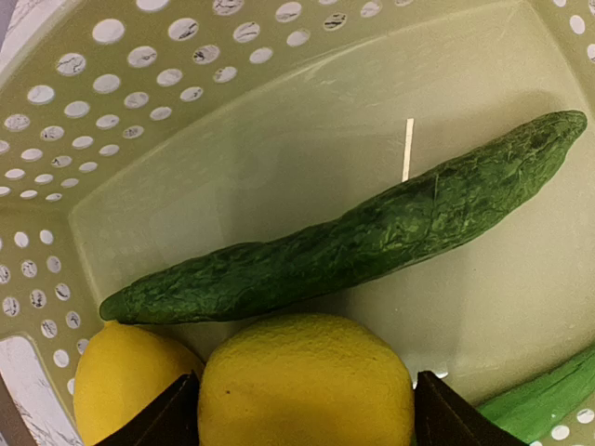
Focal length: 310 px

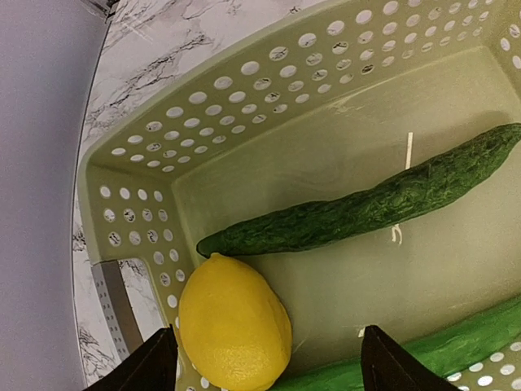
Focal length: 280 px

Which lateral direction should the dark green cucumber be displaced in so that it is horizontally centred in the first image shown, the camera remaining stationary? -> left
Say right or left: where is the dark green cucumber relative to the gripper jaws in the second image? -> right
